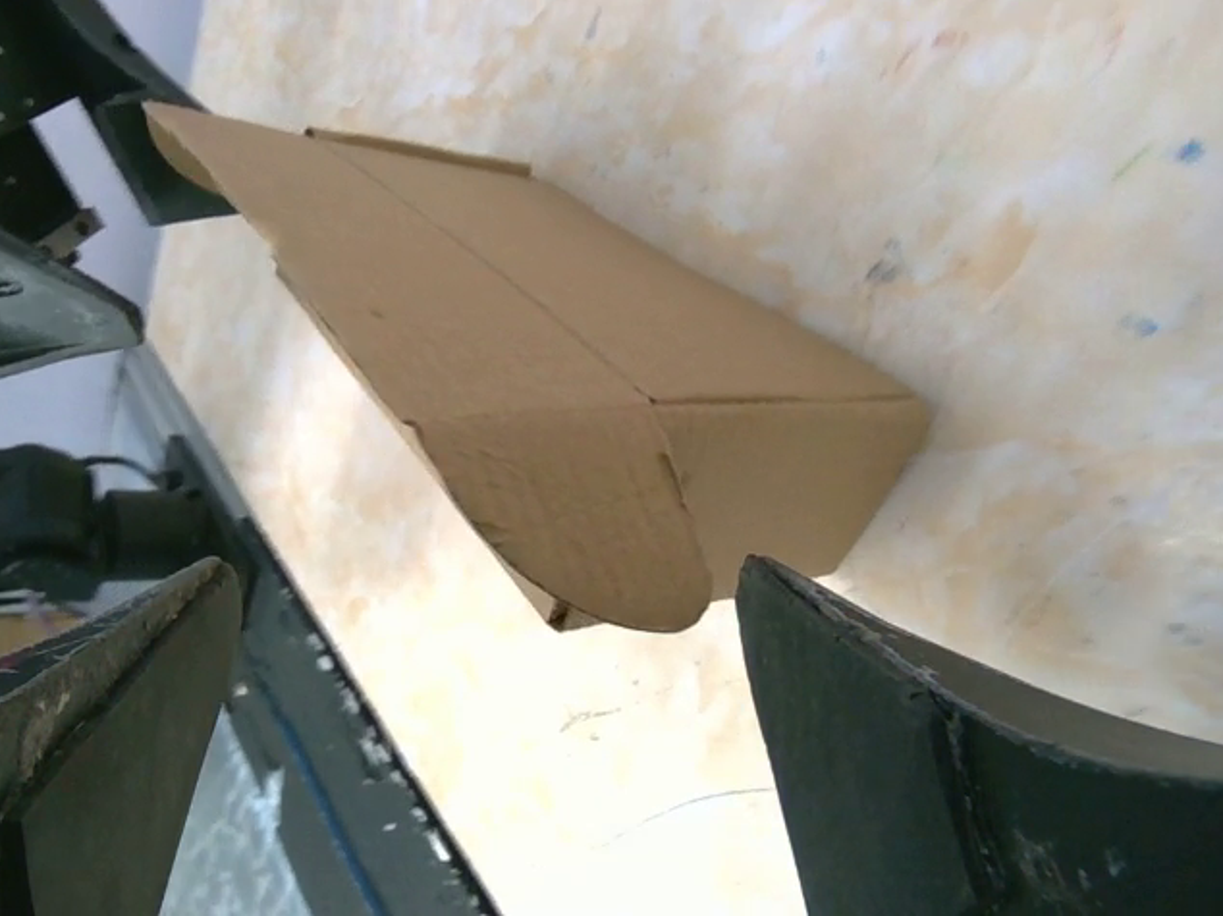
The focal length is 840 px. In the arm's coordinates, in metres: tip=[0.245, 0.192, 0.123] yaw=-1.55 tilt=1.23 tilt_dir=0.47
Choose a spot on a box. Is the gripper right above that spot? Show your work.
Box: at (654, 438)
Spot straight below the gripper: (820, 576)
Gap right in the image ≈ 0.026 m (measured parallel to the ground, though from here the point appears left of the landing spot)
Gap up in the image ≈ 0.022 m
Image right, in the arm's axes = (cos(yaw), sin(yaw)) = (cos(-1.55), sin(-1.55)) = (0.021, -1.000)
Image up, in the arm's axes = (-sin(yaw), cos(yaw)) = (1.000, 0.021)
Move = gap right × image right + gap up × image up = 0.026 × (0.021, -1.000) + 0.022 × (1.000, 0.021) = (0.023, -0.026) m
New position = tip + move = (0.245, 0.192) + (0.023, -0.026) = (0.268, 0.166) m
Distance to move = √(0.023² + (-0.026)²) = 0.035 m
Lined up (within 0.02 m)? 0.035 ≥ 0.02, so no
